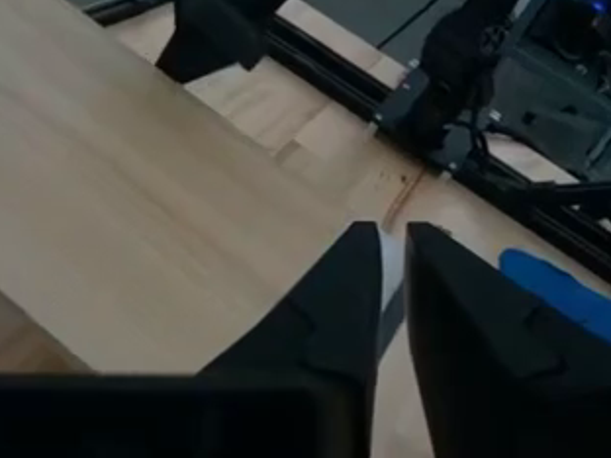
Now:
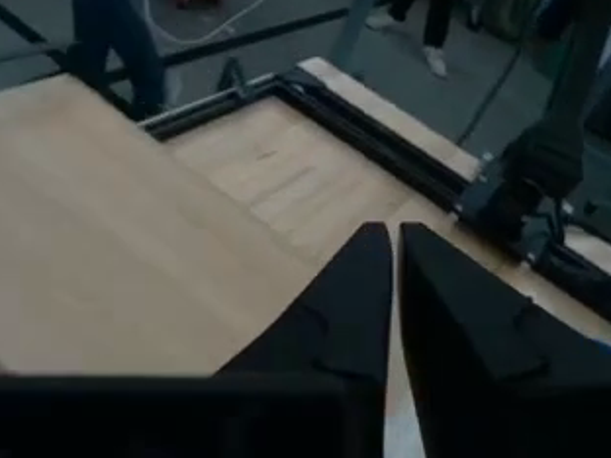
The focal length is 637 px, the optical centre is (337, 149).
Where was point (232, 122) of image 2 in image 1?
[131, 27]
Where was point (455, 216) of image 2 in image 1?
[374, 126]
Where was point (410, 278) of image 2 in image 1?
on the gripper
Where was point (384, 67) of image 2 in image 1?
out of view
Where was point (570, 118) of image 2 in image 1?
[493, 19]
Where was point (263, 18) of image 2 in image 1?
out of view
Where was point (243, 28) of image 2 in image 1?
out of view
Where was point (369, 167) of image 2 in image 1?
[283, 76]
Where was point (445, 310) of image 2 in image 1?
on the gripper
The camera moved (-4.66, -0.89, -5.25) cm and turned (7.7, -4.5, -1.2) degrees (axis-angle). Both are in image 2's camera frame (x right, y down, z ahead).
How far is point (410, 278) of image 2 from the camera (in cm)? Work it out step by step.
Match in image 1: it moves with the camera, so can't triangulate
Depth by eye ≈ 9.2 cm
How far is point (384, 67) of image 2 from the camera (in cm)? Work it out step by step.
Match in image 1: out of view, so can't triangulate
Depth by eye ≈ 352.0 cm
